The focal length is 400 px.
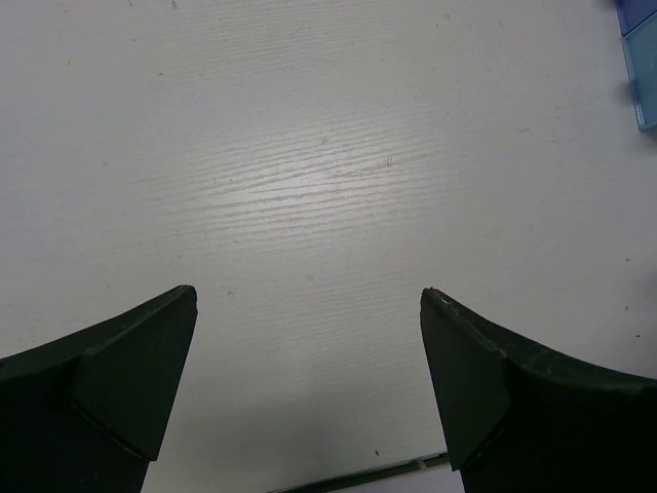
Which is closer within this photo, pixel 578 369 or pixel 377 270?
pixel 578 369

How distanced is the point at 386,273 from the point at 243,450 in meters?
0.151

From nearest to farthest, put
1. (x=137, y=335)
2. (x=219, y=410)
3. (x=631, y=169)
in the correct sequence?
(x=137, y=335) → (x=219, y=410) → (x=631, y=169)

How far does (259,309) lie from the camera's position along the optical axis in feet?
0.894

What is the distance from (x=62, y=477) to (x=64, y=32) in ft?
1.027

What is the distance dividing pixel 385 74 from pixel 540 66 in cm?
11.8

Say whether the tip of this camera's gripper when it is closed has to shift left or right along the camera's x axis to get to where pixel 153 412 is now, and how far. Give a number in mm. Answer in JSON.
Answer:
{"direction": "left", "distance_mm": 42}

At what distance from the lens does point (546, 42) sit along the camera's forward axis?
300 mm

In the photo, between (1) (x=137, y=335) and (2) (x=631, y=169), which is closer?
(1) (x=137, y=335)

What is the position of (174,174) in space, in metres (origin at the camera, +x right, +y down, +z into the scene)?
(-0.101, -0.053, 0.277)

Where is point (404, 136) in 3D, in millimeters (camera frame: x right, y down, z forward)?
(60, -82, 288)

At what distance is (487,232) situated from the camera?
285 mm

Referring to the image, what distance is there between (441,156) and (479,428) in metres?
0.229

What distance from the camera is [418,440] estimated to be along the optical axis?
0.889 feet

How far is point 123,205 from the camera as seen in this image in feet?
0.898

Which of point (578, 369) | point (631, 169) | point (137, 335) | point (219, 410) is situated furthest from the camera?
point (631, 169)

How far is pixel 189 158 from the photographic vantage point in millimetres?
278

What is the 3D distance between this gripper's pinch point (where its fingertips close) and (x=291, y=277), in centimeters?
12.7

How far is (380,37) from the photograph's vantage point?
0.293m

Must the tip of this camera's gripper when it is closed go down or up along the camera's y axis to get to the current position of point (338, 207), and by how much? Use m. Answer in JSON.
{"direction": "up", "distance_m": 0.046}

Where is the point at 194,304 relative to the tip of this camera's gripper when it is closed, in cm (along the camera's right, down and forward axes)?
(-4.2, 0.4, 0.3)

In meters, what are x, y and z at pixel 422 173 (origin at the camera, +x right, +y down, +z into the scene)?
(0.072, -0.055, 0.286)

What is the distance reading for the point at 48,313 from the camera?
266 millimetres

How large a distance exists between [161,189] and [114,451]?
0.694ft

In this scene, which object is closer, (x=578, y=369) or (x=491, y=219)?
(x=578, y=369)

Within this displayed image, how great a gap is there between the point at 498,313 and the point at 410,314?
63mm

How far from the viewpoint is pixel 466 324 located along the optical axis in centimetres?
10.5
